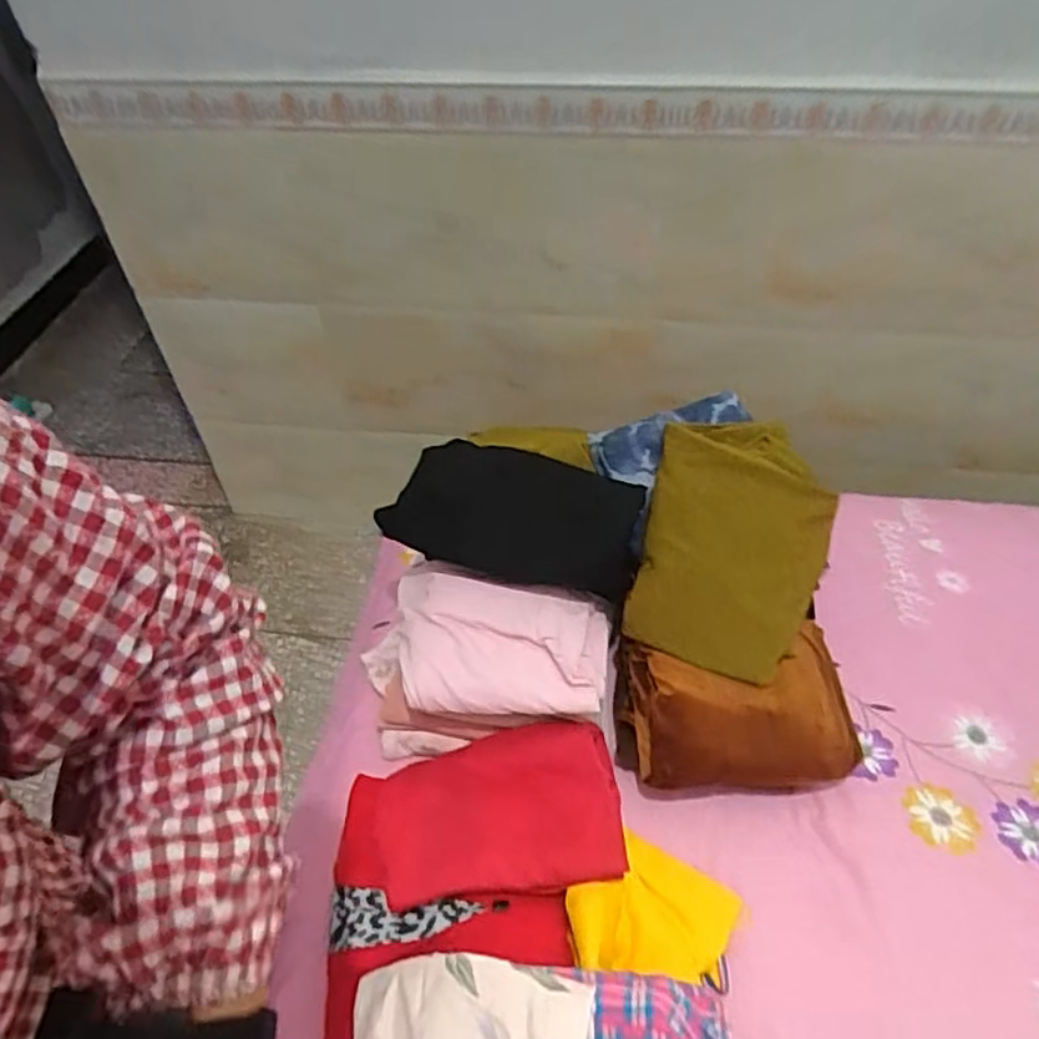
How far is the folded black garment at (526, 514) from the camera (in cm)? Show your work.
Endpoints: (374, 512), (631, 585)
Real size: about 29.0 cm
Apparent size = sqrt((631 - 374)^2 + (585 - 512)^2) = 267 px
Focal length: about 740 px
Depth = focal length * real size / apparent size = 740 * 29.0 / 267 = 80.4 cm
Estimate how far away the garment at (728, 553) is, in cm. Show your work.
Endpoints: (766, 422), (708, 671)
Real size: about 26.5 cm
Apparent size = sqrt((766 - 708)^2 + (671 - 422)^2) = 256 px
Depth = focal length * real size / apparent size = 740 * 26.5 / 256 = 76.6 cm
